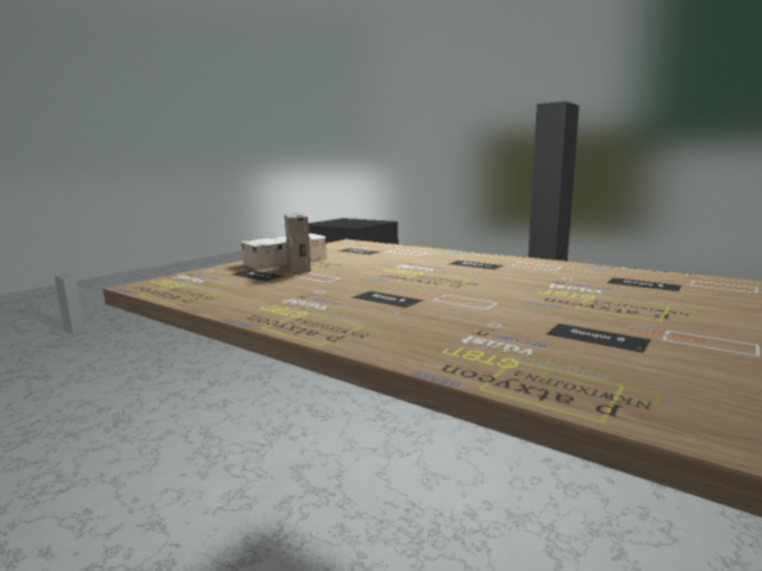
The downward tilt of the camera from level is 14°.
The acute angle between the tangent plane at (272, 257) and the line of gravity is 0°.
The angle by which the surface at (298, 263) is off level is 90°.
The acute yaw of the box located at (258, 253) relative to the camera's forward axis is 53°.
